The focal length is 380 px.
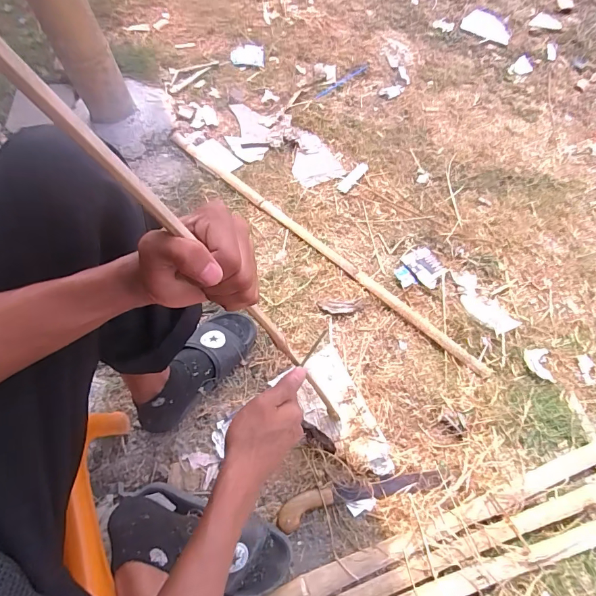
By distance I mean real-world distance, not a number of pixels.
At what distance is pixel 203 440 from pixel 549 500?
1.976ft

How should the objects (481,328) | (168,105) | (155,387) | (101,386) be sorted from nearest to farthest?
1. (155,387)
2. (101,386)
3. (481,328)
4. (168,105)

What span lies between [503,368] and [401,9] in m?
1.295

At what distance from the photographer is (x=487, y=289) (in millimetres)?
856

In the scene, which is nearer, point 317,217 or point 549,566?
point 549,566

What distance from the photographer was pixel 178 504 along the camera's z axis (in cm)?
57.1

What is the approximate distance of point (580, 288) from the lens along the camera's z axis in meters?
0.890

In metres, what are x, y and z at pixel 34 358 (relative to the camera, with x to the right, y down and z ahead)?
(-0.204, 0.047, 0.296)

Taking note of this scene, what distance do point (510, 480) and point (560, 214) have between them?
2.247 feet

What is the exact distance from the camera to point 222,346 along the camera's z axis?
26.88 inches

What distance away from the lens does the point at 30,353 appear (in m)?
0.289

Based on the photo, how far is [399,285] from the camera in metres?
0.831

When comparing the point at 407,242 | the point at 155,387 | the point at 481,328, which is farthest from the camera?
the point at 407,242

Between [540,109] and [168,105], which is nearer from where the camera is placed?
[168,105]

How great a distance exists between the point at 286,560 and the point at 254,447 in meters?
0.339

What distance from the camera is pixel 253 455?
1.155ft

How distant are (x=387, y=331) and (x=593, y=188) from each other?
0.756 meters

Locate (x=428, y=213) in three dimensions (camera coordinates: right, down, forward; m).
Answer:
(0.320, -0.206, 0.935)

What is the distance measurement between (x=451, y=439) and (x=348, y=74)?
106.0 cm

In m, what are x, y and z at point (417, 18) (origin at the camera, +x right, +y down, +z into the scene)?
(0.417, -0.977, 1.338)

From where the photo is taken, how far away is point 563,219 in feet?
3.178

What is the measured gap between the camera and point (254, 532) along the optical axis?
572 millimetres
